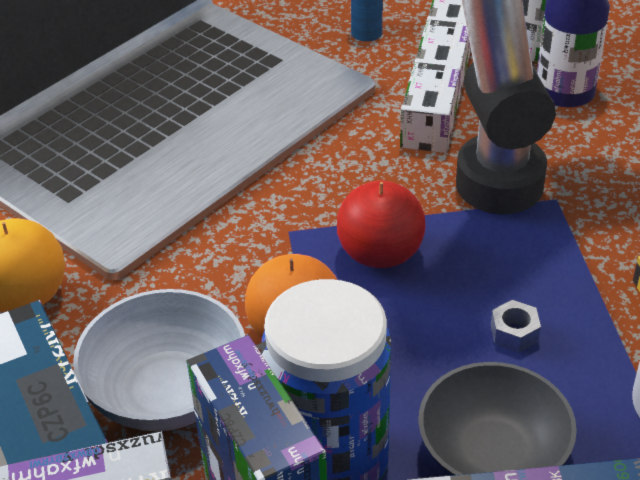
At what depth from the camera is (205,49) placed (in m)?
1.102

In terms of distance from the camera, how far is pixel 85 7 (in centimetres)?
106.9

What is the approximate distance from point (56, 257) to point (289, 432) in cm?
34.2

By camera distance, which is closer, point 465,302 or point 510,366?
point 510,366

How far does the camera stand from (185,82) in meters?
1.063

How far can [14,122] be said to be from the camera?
3.369 ft

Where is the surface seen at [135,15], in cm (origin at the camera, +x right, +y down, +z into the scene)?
(-17.8, -21.6, 110.6)

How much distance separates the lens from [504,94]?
0.859 m

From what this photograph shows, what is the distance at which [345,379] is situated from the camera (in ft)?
2.151

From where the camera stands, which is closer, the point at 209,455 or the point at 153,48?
the point at 209,455

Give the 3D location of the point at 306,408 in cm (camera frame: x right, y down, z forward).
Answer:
(-0.8, 9.8, 66.6)

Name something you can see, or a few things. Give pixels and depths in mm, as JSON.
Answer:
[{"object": "jar", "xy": [335, 371], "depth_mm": 646}, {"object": "box", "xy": [436, 79], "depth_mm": 1005}]

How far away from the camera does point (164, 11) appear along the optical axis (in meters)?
1.128

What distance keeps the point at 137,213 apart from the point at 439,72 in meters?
0.295

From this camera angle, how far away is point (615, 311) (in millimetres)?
857

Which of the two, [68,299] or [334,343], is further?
[68,299]

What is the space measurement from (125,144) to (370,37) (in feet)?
0.912

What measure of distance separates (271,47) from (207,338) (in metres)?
0.377
